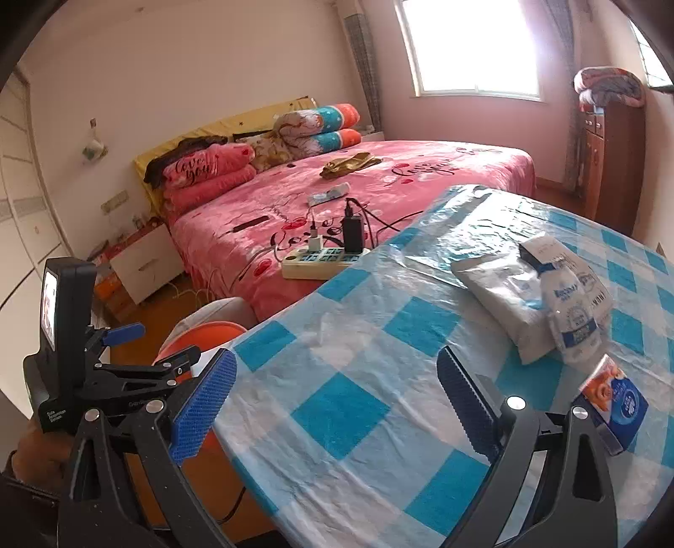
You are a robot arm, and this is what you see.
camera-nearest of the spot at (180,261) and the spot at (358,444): The spot at (358,444)
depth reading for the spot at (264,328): 27.3cm
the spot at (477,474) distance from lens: 11.6cm
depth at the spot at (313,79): 223.8cm
